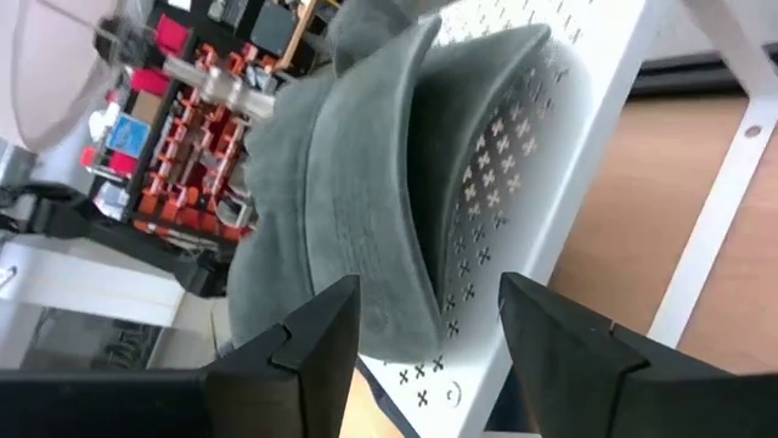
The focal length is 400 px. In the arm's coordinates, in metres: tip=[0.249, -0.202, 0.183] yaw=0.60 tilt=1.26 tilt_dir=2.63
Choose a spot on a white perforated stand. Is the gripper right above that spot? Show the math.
White perforated stand: at (539, 146)
Spot straight below the gripper: (711, 396)
Offset right in the image ≈ 0.023 m (measured in the arm's xy plane; from this camera angle, the point appears left of the landing spot)
Offset up in the image ≈ 0.067 m
Image right, in the arm's axes = (cos(yaw), sin(yaw)) = (cos(0.60), sin(0.60)) = (0.825, 0.565)
Image up, in the arm's axes = (-sin(yaw), cos(yaw)) = (-0.565, 0.825)
Move = offset right × image right + offset up × image up = 0.023 × (0.825, 0.565) + 0.067 × (-0.565, 0.825) = (-0.019, 0.068) m
New position = tip + move = (0.249, -0.202) + (-0.019, 0.068) = (0.230, -0.134) m
Distance to move = √((-0.019)² + 0.068²) = 0.071 m
Lined up (within 0.02 m)? 0.071 ≥ 0.02, so no
